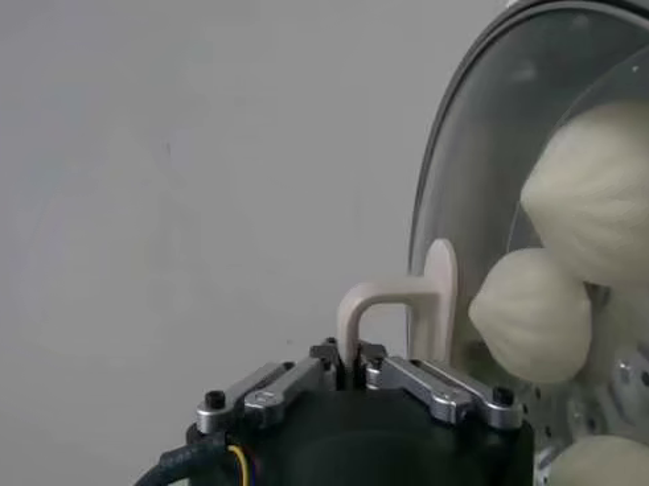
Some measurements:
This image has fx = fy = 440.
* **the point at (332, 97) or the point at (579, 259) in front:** The point at (579, 259)
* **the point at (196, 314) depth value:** 0.508 meters
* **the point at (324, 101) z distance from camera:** 0.504 meters
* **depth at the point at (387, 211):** 0.514 meters
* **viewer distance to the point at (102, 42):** 0.487 meters
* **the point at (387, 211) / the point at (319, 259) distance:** 0.099 meters
